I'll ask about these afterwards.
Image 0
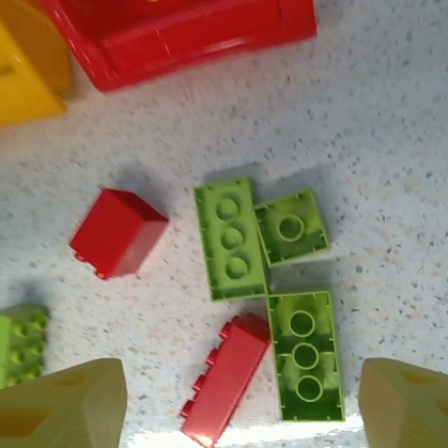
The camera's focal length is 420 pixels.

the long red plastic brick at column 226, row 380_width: 21 mm
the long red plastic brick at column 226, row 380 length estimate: 69 mm
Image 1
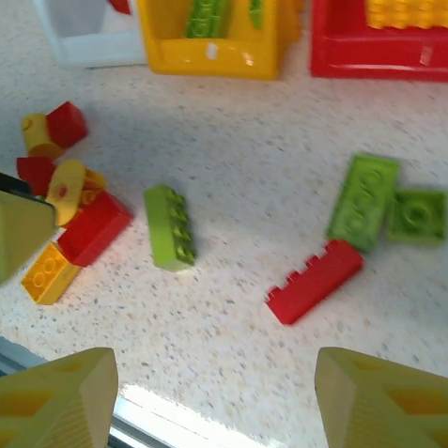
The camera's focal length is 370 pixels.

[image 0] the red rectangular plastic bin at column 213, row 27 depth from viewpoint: 199 mm
